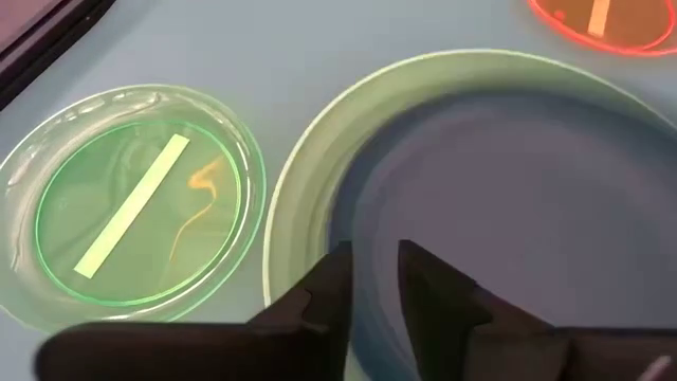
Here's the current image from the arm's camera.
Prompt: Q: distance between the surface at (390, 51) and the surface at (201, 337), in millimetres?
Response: about 265 millimetres

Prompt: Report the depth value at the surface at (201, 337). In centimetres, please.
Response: about 3.5 centimetres

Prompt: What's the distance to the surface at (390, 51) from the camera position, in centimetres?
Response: about 26.2 centimetres

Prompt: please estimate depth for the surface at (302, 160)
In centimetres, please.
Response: about 18.2 centimetres

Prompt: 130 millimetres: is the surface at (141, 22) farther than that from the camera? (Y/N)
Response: Y

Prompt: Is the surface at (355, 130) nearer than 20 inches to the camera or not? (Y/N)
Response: Y

